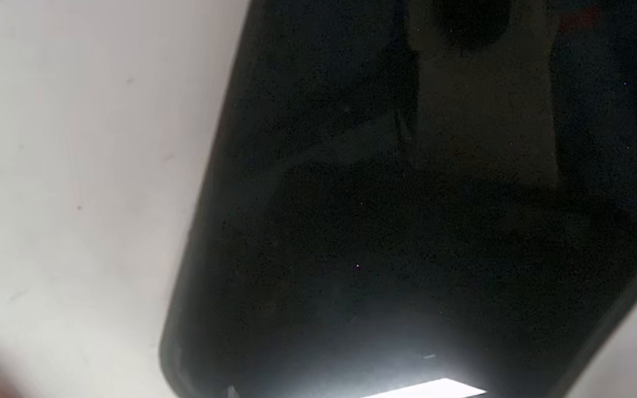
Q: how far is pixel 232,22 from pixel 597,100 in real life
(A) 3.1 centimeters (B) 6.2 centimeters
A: B
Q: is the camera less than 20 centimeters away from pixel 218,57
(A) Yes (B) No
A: A
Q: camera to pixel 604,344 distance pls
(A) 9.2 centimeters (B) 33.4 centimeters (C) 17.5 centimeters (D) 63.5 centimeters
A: A
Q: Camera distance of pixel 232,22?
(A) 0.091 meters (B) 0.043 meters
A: A
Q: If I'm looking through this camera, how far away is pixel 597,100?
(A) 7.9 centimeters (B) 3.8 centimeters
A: A
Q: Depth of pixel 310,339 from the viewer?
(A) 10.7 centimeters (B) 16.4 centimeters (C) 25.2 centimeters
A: A
